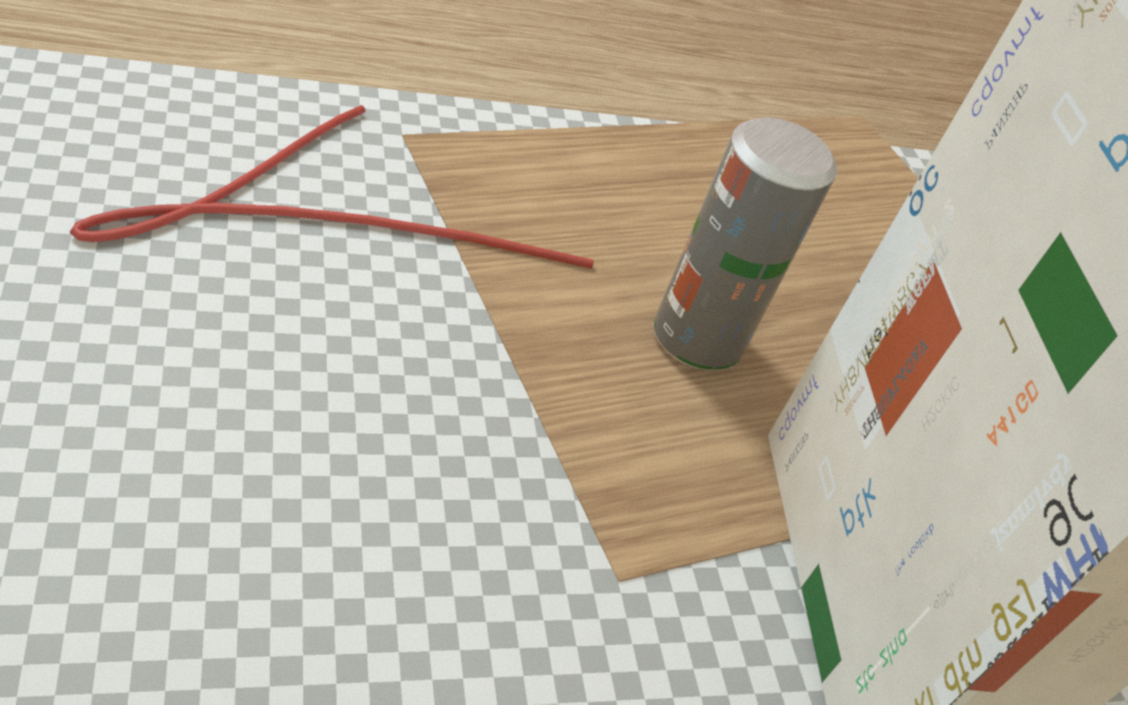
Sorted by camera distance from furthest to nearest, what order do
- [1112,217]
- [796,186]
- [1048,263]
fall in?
[796,186] → [1048,263] → [1112,217]

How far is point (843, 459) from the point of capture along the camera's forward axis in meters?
0.486

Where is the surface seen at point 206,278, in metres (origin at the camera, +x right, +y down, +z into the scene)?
(-0.181, -0.038, 0.556)

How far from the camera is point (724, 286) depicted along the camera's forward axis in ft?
1.804

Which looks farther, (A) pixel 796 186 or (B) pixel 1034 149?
(A) pixel 796 186

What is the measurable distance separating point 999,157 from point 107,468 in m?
0.379

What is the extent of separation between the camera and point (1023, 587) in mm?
351

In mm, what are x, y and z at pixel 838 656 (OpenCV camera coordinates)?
(116, 129, 465)

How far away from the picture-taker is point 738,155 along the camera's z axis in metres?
0.511

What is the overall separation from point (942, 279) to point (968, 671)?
147 mm

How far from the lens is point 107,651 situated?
412 millimetres

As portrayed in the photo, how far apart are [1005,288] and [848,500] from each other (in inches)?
5.12

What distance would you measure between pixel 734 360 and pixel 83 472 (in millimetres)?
327

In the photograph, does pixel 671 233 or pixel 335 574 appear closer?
pixel 335 574

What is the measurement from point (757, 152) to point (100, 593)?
1.111 feet

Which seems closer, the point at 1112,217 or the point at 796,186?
the point at 1112,217

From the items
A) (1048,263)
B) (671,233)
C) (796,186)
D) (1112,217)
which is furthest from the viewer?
(671,233)

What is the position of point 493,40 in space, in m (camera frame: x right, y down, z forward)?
(-0.135, -0.603, 2.117)

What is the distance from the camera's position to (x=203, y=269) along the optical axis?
1.837ft

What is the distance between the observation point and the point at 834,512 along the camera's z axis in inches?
19.16

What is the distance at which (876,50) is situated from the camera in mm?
2490

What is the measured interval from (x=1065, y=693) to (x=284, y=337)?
373 millimetres

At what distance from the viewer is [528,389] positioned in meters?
0.556
